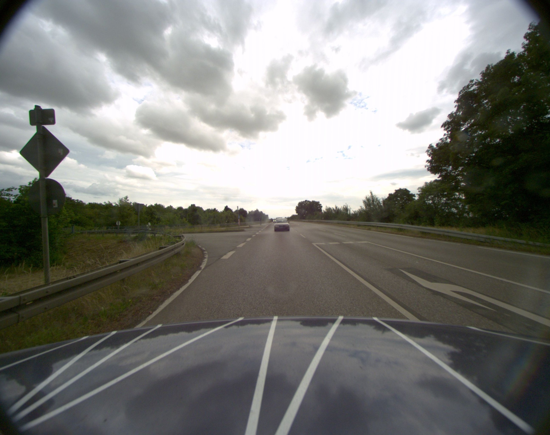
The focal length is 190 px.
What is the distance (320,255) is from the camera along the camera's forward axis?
319 inches

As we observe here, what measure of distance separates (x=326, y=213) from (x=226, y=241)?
33.0 metres

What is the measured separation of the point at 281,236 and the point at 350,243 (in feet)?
21.8

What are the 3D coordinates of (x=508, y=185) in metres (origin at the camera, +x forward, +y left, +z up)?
(9.26, -11.13, 1.65)

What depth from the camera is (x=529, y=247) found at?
726 cm

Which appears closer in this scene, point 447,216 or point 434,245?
point 434,245

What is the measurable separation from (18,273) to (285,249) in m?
14.2

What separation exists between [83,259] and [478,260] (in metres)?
19.8

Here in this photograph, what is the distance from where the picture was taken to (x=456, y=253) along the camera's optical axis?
7.75 m

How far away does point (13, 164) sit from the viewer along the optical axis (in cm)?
298

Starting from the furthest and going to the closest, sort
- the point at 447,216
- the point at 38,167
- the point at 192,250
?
the point at 447,216 > the point at 192,250 > the point at 38,167

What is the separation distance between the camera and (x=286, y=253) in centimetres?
894

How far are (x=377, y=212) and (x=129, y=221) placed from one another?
4231cm

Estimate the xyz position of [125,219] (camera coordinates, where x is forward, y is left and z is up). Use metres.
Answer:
(36.90, 28.81, 0.10)

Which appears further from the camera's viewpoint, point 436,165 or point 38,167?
point 436,165

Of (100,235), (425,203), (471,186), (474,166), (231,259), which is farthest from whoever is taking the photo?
(425,203)

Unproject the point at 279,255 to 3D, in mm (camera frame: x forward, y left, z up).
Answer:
(8432, -166, -1569)

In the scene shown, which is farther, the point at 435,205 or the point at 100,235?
the point at 435,205

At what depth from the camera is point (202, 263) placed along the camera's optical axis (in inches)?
283

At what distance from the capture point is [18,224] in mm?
12267

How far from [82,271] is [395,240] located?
17.6 m

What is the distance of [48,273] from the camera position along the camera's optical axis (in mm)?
10538

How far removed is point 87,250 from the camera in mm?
13261
